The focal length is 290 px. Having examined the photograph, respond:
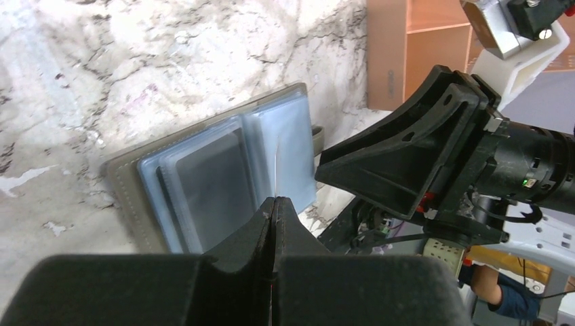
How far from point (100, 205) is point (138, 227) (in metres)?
0.021

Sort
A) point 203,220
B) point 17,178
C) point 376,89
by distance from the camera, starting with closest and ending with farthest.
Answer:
point 17,178 < point 203,220 < point 376,89

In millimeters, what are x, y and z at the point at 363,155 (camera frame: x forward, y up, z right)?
(221, 8, 55)

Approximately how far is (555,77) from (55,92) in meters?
0.684

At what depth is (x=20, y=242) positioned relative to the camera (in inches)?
4.68

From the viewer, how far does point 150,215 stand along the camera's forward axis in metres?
0.153

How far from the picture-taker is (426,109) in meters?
0.222

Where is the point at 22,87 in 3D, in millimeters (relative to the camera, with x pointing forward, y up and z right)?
(110, 30, -101)

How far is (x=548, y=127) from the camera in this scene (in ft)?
1.720

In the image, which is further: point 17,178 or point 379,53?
point 379,53

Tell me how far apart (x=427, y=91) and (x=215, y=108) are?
0.152 m

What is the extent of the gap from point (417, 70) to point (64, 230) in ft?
1.158

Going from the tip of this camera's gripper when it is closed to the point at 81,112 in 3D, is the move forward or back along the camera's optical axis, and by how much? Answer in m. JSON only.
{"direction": "back", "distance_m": 0.023}

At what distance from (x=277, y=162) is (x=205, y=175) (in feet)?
0.203

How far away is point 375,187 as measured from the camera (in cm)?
23.1

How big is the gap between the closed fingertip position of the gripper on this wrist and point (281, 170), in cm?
7.5

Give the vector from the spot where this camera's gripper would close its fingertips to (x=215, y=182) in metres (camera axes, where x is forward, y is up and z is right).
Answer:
(0.027, 0.009, -0.038)

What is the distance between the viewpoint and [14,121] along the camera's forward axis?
11.0cm

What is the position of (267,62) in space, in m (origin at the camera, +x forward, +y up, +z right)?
(0.208, 0.074, -0.016)

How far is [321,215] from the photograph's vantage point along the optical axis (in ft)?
1.034

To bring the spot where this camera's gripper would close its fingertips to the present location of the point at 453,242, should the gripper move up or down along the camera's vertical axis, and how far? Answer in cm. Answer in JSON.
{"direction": "down", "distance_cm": 7.4}

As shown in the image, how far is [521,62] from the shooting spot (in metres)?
0.171

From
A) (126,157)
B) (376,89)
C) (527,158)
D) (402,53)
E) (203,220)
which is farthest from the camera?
(376,89)

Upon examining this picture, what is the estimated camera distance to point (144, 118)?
0.485 feet

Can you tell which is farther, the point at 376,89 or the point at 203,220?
the point at 376,89

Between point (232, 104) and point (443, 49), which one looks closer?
point (232, 104)

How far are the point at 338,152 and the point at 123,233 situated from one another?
0.167m
